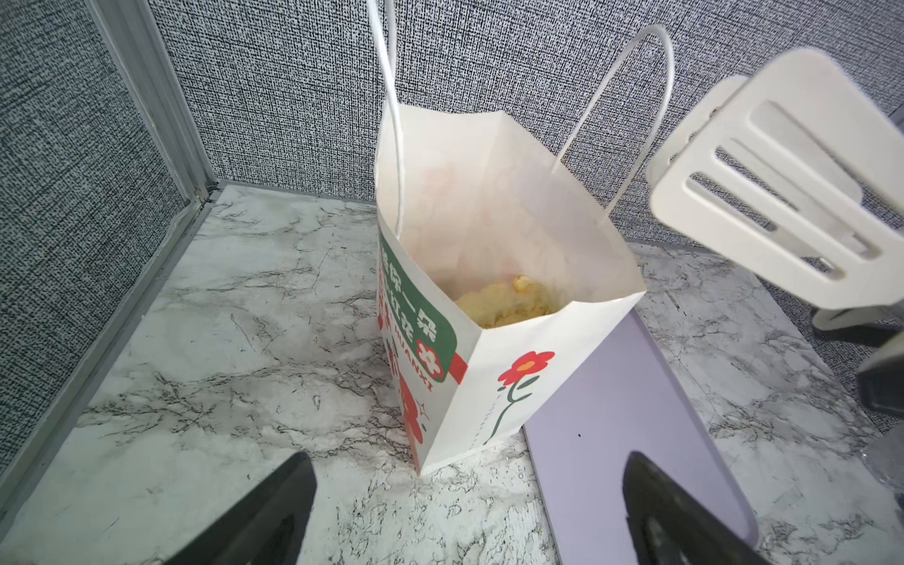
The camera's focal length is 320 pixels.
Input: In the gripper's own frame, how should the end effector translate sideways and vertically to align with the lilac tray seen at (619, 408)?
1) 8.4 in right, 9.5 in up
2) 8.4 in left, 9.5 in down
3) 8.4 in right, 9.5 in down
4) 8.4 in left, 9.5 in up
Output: 3) 8.4 in right, 9.5 in down
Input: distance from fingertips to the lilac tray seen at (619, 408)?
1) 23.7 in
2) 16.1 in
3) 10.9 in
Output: 2) 16.1 in
